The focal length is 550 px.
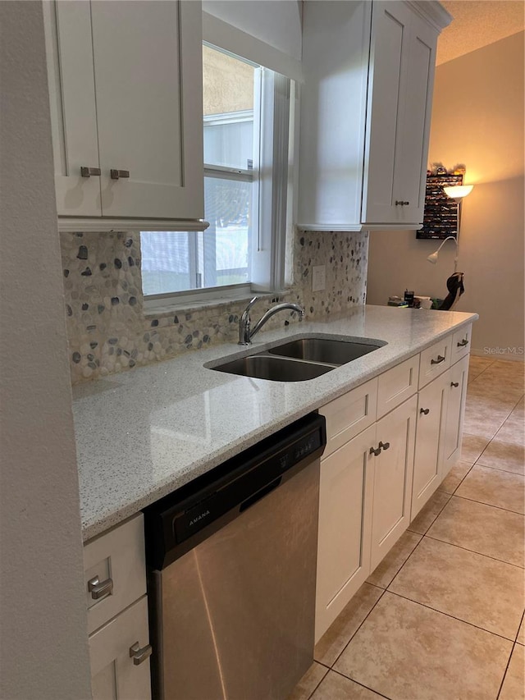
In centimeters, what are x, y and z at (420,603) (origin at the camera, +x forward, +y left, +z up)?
(212, -61, -98)

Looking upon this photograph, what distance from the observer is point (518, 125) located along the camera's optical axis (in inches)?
215

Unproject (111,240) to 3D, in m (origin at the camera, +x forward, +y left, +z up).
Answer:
(1.68, 0.46, 0.34)

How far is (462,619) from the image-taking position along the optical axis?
204 centimetres

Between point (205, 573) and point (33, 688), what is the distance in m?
0.61

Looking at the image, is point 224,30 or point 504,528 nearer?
point 224,30

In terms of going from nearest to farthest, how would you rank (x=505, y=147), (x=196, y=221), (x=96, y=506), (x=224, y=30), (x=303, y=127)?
(x=96, y=506)
(x=196, y=221)
(x=224, y=30)
(x=303, y=127)
(x=505, y=147)

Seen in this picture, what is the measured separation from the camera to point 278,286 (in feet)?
8.41

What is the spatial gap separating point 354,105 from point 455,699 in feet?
7.35

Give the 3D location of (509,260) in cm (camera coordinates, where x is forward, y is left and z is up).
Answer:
(569, -257, 93)

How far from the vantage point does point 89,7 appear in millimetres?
1151

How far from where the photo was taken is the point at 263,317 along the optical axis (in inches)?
81.4

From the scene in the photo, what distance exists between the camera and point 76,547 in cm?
60

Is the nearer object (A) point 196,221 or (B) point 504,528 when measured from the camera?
(A) point 196,221

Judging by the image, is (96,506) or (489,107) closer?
(96,506)

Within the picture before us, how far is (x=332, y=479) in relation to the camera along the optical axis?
5.48 feet

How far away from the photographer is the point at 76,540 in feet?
1.96

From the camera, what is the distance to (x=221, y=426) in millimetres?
1289

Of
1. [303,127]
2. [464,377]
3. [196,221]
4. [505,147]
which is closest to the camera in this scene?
[196,221]

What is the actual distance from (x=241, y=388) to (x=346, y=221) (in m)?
1.20

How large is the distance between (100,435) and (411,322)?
6.14ft

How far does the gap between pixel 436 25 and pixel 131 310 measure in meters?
2.21

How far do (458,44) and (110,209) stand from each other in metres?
5.29
